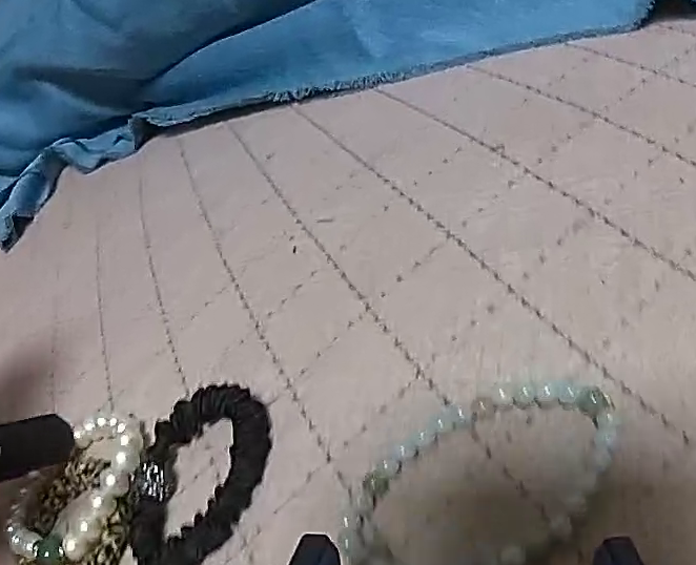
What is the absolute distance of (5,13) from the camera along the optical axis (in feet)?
1.88

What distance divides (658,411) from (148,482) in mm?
150

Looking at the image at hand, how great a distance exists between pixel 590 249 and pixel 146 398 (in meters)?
0.16

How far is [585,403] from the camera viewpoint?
0.14m

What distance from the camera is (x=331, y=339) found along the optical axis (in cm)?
19.7

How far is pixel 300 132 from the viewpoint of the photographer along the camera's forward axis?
1.041 feet

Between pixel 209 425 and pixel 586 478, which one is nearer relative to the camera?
pixel 586 478

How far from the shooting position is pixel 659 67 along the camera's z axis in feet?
0.70

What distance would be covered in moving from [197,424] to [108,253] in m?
0.18

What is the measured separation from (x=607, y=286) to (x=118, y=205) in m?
0.32

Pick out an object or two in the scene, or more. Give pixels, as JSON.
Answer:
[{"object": "pale green bead bracelet", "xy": [486, 488]}]

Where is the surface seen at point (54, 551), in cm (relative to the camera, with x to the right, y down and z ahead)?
(-10.0, 8.2, 18.3)

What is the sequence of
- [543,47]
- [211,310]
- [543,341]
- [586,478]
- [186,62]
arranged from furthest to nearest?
[186,62] → [543,47] → [211,310] → [543,341] → [586,478]

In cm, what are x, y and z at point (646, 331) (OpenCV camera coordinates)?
(7.0, 1.0, 14.1)

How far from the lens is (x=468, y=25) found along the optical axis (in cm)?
30.3

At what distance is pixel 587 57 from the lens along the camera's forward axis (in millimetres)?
242

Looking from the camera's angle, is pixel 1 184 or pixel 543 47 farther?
pixel 1 184

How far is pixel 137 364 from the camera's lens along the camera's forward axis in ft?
0.81
